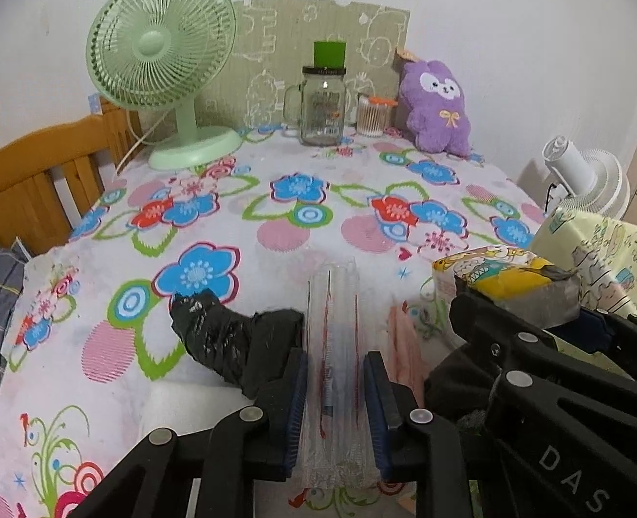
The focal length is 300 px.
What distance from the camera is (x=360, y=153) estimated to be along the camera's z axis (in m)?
0.476

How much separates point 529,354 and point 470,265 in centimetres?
6.4

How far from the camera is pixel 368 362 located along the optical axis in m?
0.103

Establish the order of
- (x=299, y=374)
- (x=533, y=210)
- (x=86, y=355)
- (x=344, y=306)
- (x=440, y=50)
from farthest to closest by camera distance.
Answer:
(x=440, y=50) > (x=533, y=210) > (x=86, y=355) > (x=344, y=306) > (x=299, y=374)

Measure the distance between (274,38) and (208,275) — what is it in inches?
19.41

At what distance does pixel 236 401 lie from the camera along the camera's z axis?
15.3 centimetres

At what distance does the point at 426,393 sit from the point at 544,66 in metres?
0.870

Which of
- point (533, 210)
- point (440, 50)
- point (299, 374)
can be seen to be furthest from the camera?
point (440, 50)

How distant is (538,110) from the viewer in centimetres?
58.9

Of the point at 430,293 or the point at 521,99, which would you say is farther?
the point at 521,99

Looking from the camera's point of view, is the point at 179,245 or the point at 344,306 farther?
the point at 179,245

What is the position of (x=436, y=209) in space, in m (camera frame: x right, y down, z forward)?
(0.145, -0.063, 0.349)

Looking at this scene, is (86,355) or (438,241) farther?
(438,241)

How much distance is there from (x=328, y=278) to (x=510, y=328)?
84mm

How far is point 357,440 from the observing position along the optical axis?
4.27 inches

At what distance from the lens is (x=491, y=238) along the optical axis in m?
0.311

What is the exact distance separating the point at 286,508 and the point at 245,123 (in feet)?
2.092

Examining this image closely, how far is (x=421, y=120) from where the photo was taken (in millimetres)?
494

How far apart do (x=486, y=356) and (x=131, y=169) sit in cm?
56.9

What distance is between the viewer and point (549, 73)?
509 mm

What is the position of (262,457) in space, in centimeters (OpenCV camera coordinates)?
(-1.4, 4.8, 6.1)

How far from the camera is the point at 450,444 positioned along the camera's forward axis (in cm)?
5.6

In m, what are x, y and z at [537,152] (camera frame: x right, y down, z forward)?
(0.647, -0.335, 0.679)
